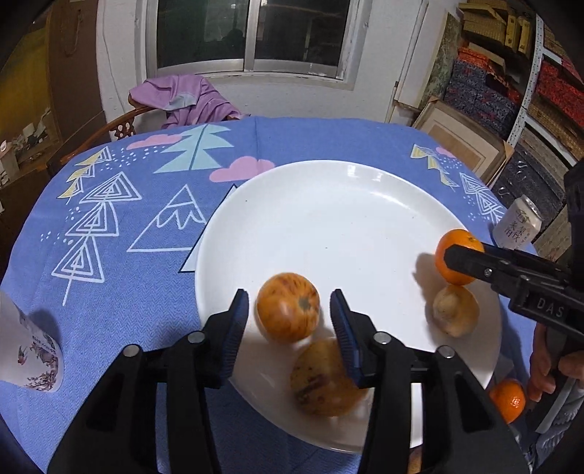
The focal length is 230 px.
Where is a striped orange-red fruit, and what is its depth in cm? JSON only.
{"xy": [287, 307], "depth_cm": 10.6}
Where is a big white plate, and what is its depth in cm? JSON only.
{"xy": [328, 218], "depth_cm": 20.8}
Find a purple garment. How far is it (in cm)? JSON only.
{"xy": [190, 98], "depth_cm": 65.0}
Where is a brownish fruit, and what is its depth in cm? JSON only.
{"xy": [324, 379], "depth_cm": 8.6}
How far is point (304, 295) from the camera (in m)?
0.111
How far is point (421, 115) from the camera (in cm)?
108.6
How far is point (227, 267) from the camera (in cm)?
14.2
